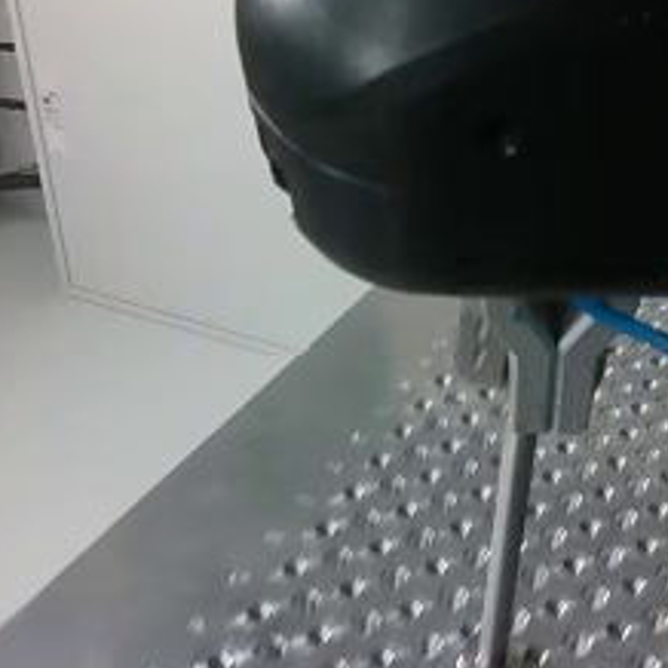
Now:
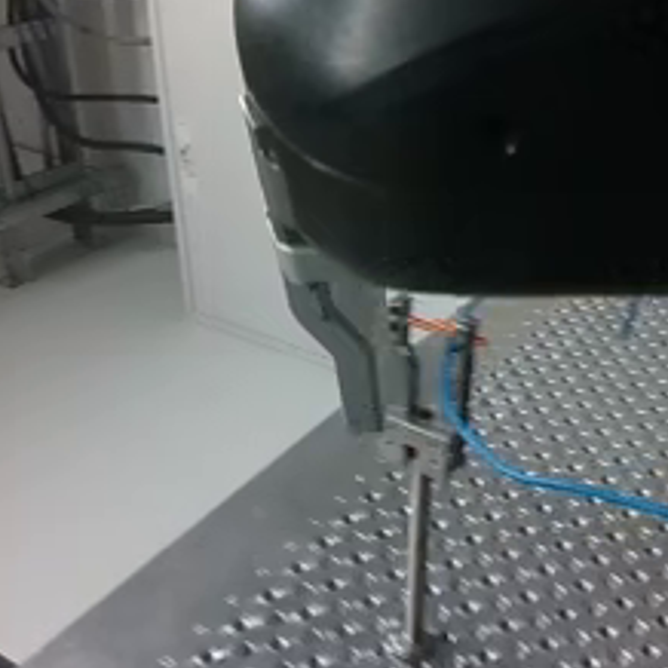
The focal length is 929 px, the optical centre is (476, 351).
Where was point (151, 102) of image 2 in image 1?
[6, 50]
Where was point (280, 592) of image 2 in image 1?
[273, 607]
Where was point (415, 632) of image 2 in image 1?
[496, 656]
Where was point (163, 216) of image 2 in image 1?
[29, 180]
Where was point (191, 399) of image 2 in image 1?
[74, 383]
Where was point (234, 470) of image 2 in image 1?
[131, 459]
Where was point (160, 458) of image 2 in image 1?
[43, 451]
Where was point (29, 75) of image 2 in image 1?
out of view
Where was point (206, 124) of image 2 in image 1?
[74, 66]
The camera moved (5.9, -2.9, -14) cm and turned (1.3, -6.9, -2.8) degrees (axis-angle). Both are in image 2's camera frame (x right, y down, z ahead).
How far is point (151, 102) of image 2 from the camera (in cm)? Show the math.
Same point in image 1: (6, 50)
Lens distortion: small
Without the rotation = (6, 50) rotated by (-1.3, 6.9, 2.8) degrees = (155, 69)
Shift in y = 69 - 102 = -33 px
Pixels from centre = 69 - 351 = -282 px
Depth = (focal length * move down - pixels from centre * move ahead) / shift = (929 * (-2.9) - (-282) * (-14)) / (-33) = (-2694.1 - 3948) / (-33) = -6642.1 / (-33) = 201.3 cm
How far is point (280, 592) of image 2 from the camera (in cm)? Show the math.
Same point in image 1: (273, 607)
Lens distortion: small
Without the rotation = (273, 607) rotated by (-1.3, 6.9, 2.8) degrees = (374, 617)
Shift in x = 374 - 280 = 94 px
Pixels from centre = 374 - 476 = -102 px
Depth = (focal length * move right - pixels from centre * move ahead) / shift = (929 * 5.9 - (-102) * (-14)) / 94 = (5481.1 - 1428) / 94 = 4053.1 / 94 = 43.1 cm
